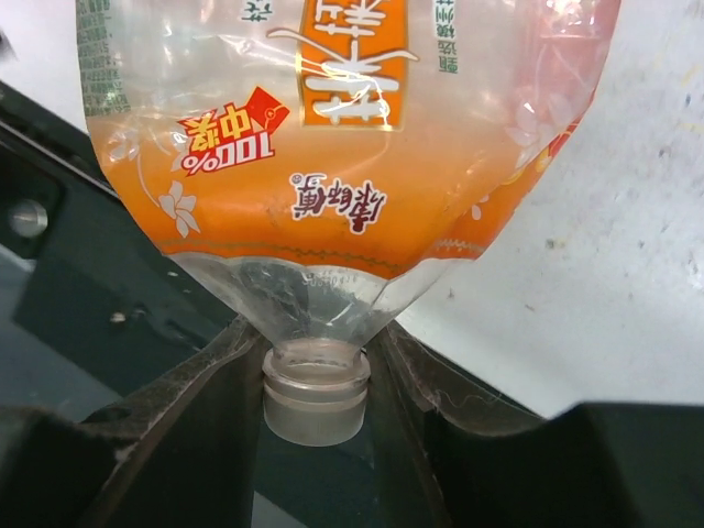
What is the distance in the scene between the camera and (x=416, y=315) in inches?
12.70

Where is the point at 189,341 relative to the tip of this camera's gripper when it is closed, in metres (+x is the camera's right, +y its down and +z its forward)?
(-0.110, 0.040, 0.201)

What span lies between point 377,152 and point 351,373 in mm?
52

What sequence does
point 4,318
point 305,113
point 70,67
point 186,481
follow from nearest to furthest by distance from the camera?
point 186,481, point 305,113, point 70,67, point 4,318

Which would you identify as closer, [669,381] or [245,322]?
[245,322]

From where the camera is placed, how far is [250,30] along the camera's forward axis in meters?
0.094

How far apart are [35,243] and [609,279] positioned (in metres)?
0.415

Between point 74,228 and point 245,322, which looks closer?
point 245,322

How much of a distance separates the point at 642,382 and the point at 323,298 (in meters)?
0.282

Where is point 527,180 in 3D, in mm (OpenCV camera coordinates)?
(36, -17, 100)

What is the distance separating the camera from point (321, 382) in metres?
0.108

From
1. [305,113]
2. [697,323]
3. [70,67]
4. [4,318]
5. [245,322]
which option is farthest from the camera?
[4,318]

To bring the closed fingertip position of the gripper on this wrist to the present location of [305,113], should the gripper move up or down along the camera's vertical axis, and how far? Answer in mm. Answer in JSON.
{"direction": "up", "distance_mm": 47}

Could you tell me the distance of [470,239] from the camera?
10.2 cm

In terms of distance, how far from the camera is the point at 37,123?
36.0 centimetres

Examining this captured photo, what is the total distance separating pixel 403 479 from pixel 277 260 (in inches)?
1.86

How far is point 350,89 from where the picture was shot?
9.1 cm

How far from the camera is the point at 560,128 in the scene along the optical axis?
0.326 feet

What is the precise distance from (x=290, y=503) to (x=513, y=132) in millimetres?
333

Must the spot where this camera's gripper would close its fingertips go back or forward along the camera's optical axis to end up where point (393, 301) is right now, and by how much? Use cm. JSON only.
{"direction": "back", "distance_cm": 4.3}

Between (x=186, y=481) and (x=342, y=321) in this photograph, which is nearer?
(x=186, y=481)

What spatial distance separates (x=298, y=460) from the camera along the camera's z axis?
343 millimetres

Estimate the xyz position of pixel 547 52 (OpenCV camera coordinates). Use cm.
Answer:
(3.9, -4.2, 9.6)

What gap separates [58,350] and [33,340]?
2.5cm

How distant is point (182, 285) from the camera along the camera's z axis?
0.348 meters

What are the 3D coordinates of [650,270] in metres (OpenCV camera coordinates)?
(0.180, 0.004, 0.297)

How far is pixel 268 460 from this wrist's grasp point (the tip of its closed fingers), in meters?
0.240
